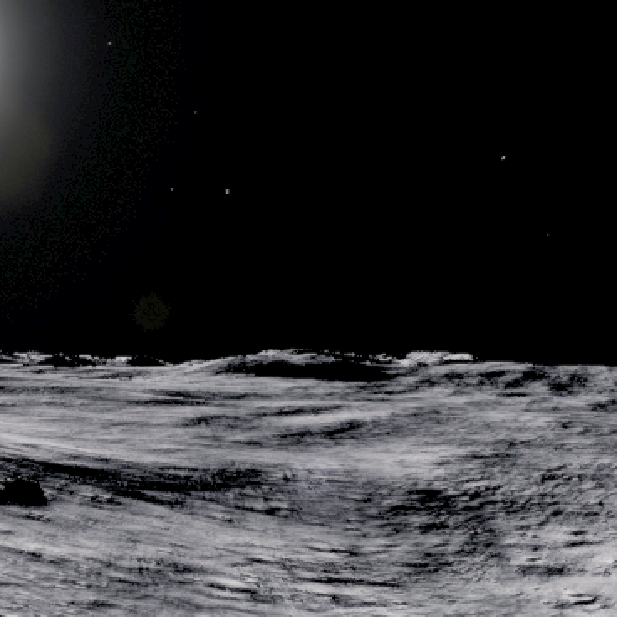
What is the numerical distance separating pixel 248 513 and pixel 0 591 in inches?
737

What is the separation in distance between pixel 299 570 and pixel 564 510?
77.7 ft

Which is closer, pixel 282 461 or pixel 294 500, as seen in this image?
pixel 294 500

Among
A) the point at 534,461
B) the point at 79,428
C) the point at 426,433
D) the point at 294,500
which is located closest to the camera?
the point at 294,500

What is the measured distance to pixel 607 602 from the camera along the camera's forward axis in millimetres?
21693

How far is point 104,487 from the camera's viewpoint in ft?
87.1

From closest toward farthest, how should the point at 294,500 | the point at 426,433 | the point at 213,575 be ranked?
the point at 213,575 → the point at 294,500 → the point at 426,433

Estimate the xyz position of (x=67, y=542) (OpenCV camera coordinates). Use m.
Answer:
(-8.19, 8.03, 16.30)

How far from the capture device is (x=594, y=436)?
2686 inches

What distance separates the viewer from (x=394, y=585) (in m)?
20.5

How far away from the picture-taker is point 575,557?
27638 mm

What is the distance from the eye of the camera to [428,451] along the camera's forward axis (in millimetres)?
58076

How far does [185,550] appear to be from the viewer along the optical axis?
19.4 metres

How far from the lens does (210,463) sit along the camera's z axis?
40.1 m

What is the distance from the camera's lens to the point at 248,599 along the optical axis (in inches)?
606

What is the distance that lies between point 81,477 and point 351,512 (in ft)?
53.0

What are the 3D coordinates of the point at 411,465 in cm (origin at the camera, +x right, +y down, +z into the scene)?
(906, 1472, 4953)

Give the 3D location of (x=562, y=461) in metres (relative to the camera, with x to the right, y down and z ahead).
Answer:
(23.77, 15.34, 54.59)

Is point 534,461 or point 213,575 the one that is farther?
point 534,461

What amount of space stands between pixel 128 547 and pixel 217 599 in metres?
5.02

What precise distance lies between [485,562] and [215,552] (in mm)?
13409

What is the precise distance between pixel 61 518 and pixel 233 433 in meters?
42.4

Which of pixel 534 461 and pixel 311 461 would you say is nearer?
pixel 311 461
